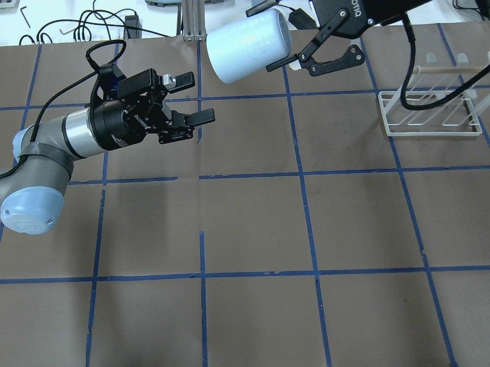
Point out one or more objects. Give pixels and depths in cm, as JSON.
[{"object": "aluminium frame post", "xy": [193, 11], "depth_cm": 97.2}, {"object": "coiled black cables", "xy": [126, 19], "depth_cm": 121.1}]
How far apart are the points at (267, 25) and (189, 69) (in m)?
0.657
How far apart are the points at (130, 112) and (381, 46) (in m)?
0.862
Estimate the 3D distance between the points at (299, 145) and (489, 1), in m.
0.805
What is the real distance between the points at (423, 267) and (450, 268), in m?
0.055
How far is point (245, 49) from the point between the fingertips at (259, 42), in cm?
3.2
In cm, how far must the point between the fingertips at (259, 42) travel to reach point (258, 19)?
3.5
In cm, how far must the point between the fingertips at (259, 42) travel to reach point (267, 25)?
3.8
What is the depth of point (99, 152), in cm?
56.3
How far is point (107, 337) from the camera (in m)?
0.745
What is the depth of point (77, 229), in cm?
84.5
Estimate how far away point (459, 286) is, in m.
0.748
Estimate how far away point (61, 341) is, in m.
0.744
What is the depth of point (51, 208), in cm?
50.1
